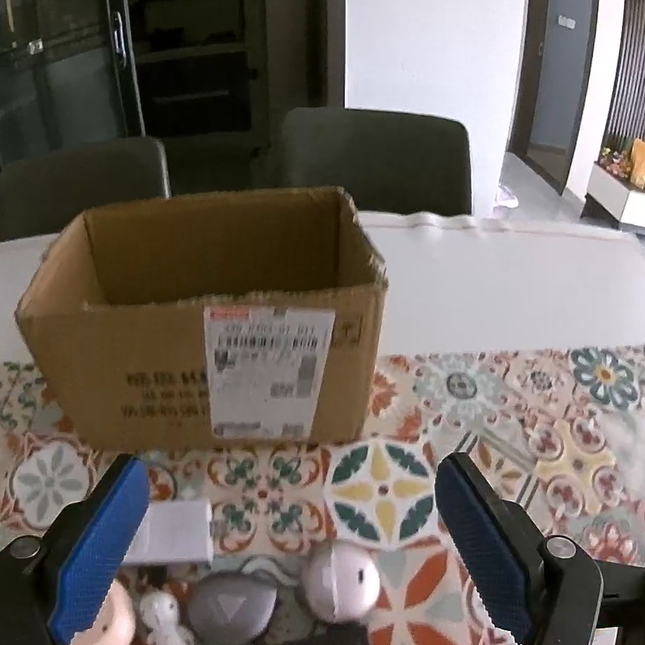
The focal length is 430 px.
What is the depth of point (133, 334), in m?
0.25
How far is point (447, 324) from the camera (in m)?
0.45
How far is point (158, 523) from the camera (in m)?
0.28
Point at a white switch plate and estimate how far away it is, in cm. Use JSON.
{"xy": [177, 534], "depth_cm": 27.2}
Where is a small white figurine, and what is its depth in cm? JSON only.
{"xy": [166, 625], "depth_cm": 22.1}
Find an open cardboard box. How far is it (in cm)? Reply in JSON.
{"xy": [208, 345], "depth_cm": 25.7}
